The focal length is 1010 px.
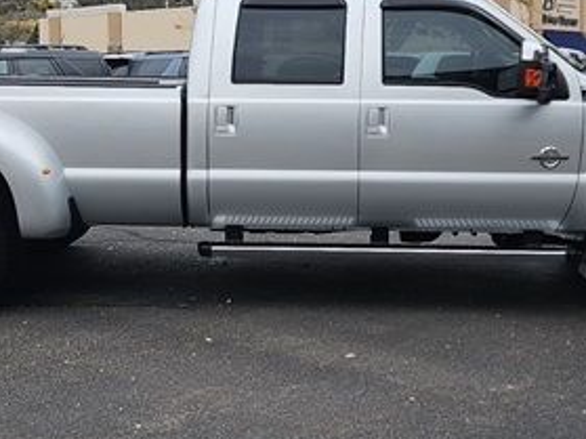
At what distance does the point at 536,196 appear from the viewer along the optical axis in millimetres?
5954

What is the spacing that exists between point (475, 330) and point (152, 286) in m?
2.33

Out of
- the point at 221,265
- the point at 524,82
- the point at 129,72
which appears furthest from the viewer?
the point at 129,72

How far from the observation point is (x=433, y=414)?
456cm

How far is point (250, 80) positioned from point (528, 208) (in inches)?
71.6

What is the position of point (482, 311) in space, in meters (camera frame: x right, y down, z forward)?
(1.17, 0.57, 6.28)

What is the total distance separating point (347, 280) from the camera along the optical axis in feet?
23.3

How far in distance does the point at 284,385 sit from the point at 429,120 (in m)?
1.86

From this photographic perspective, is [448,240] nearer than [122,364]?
No

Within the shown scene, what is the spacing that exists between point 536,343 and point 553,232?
2.58ft

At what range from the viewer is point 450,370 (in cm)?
517

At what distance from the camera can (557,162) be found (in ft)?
19.4

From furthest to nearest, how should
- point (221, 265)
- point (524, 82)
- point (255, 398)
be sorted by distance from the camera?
point (221, 265) → point (524, 82) → point (255, 398)

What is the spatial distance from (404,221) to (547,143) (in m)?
0.96

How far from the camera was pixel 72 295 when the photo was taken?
6.79 metres

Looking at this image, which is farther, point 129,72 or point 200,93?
point 129,72

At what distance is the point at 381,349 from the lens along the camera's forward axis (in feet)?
18.1

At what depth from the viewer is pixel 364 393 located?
15.9ft

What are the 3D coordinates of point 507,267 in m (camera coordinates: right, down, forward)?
(1.60, 0.36, 7.54)

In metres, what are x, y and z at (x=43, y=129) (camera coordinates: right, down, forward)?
(-1.49, -0.54, 6.01)

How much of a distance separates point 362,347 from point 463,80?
1.69 metres

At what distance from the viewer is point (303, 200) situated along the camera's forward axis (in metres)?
6.02

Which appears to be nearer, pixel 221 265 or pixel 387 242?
pixel 387 242
